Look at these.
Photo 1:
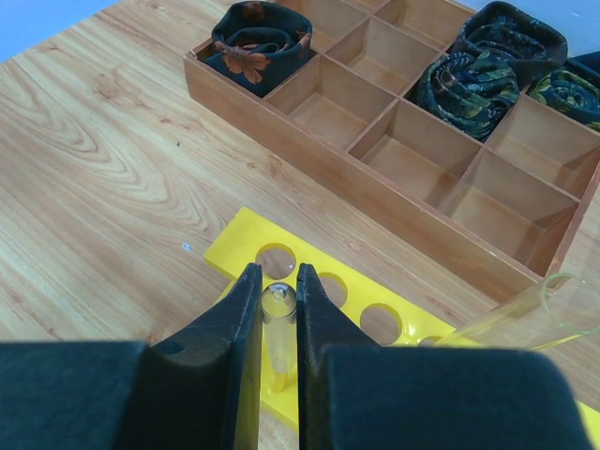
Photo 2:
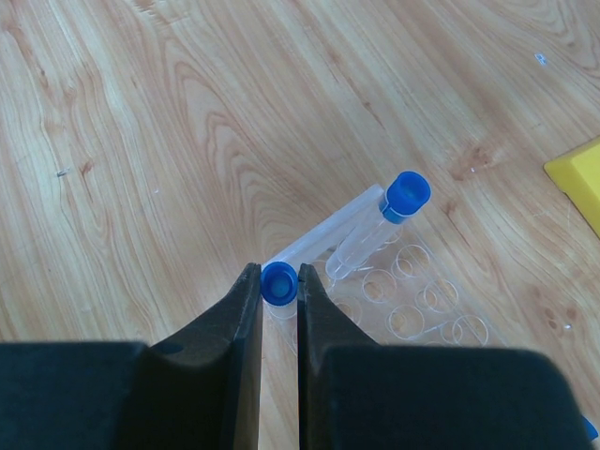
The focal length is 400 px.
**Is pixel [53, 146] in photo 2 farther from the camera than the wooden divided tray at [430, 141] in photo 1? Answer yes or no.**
No.

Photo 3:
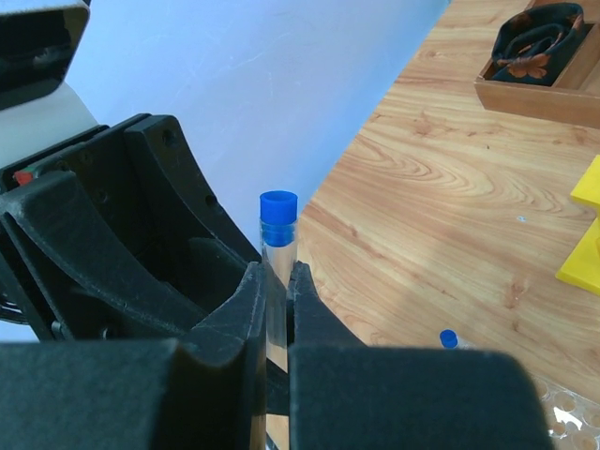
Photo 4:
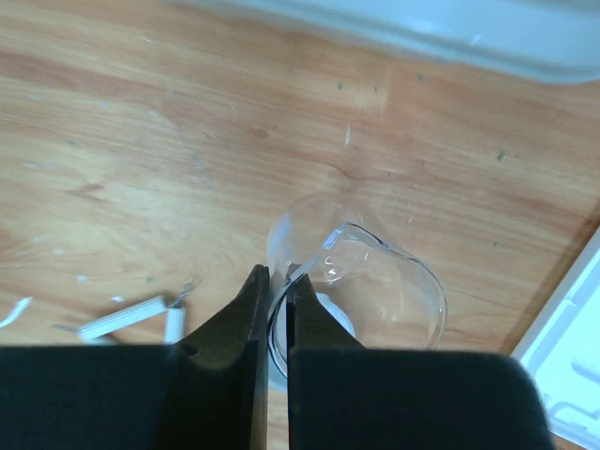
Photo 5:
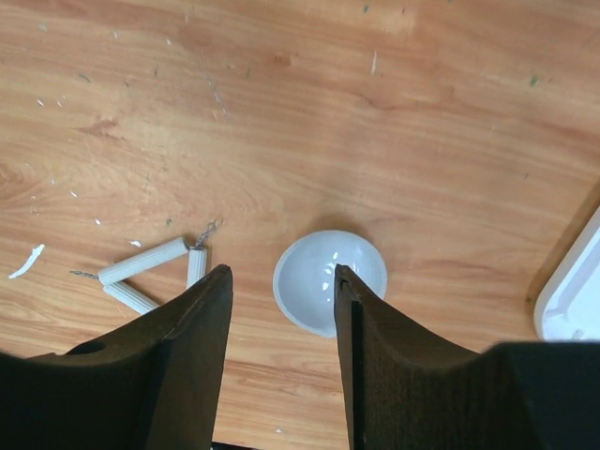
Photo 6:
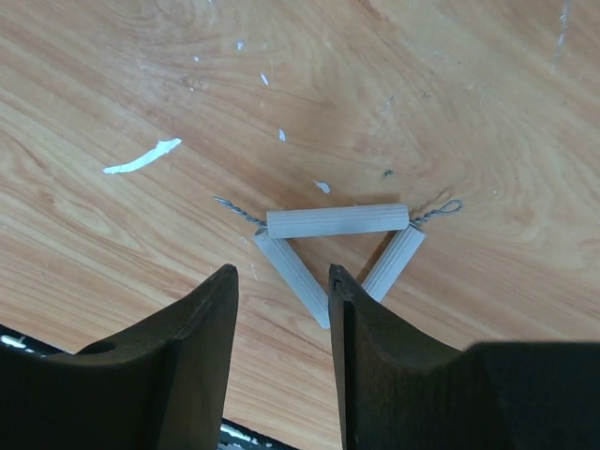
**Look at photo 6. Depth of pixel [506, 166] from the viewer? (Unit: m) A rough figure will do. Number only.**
0.16

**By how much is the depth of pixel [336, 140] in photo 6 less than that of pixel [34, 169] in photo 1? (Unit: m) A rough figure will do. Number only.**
0.19

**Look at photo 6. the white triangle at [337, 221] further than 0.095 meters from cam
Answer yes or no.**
Yes.

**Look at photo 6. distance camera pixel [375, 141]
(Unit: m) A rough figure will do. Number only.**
0.15

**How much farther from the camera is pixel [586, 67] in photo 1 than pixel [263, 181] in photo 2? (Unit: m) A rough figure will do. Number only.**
0.16

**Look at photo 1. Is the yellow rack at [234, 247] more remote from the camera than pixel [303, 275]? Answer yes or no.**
Yes.

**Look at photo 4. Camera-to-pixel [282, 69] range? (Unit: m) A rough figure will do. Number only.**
0.23

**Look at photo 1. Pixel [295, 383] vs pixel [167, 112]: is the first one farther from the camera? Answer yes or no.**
No.

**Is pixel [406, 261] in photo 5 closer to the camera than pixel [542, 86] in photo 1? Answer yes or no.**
Yes.

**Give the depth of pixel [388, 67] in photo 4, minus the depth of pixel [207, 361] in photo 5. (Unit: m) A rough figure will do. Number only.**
0.12

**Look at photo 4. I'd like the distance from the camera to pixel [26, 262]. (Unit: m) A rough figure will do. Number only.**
0.25

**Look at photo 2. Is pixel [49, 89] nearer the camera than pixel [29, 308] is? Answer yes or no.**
No.

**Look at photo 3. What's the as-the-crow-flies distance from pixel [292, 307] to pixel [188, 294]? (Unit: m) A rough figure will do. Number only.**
0.10

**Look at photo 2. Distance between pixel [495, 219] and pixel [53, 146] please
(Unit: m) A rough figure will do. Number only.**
0.26

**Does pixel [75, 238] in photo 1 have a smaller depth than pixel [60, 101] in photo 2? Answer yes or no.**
No.

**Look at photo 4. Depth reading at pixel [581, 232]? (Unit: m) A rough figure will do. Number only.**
0.25

